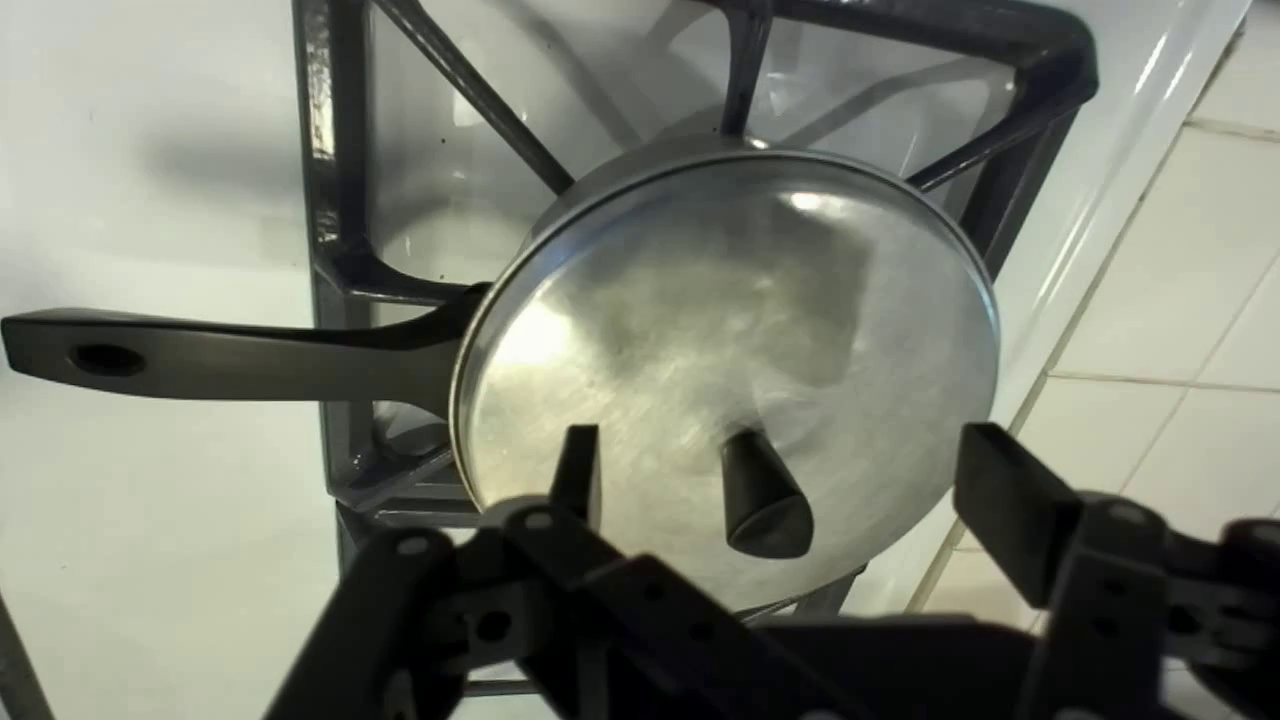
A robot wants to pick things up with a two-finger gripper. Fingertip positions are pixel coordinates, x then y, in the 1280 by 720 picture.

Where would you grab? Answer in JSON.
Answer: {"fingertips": [[672, 497], [822, 438]]}

